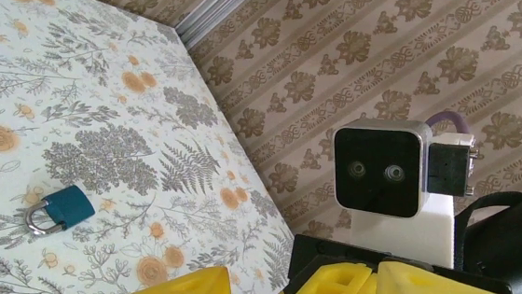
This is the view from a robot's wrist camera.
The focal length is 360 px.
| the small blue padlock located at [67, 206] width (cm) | 3.6 |
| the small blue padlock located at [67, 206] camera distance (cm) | 34.9 |
